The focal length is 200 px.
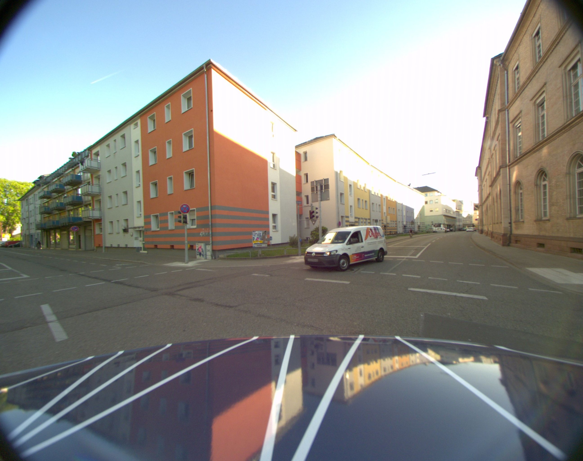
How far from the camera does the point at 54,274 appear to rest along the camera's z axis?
34.6 ft

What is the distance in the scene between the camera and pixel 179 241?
15.1 metres

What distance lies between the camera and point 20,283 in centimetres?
840

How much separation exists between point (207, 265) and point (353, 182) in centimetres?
2204

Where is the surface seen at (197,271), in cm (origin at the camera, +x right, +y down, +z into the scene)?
(-465, 190, 1001)

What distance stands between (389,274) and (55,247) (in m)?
54.8

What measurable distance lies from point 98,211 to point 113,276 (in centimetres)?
1940

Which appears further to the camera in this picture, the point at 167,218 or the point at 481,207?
the point at 481,207

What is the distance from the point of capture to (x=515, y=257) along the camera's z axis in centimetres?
1057

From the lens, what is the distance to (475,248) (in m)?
16.7

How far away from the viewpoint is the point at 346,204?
1005 inches

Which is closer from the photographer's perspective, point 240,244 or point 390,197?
point 240,244

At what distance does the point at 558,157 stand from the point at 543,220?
3421mm

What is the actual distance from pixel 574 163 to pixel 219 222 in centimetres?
1764

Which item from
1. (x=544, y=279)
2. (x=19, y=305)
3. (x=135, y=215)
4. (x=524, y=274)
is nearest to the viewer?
(x=19, y=305)

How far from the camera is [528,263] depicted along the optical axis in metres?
8.79

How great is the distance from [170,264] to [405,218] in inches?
2056

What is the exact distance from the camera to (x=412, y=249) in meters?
16.5

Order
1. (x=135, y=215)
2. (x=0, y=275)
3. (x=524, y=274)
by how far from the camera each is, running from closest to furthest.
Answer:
1. (x=524, y=274)
2. (x=0, y=275)
3. (x=135, y=215)

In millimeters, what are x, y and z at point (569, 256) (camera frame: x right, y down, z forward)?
(12299, 1033, 9083)

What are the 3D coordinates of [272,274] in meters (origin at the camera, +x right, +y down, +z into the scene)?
(-0.88, 1.77, 8.67)

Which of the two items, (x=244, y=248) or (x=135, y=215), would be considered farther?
(x=135, y=215)

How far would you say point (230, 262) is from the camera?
40.8 feet
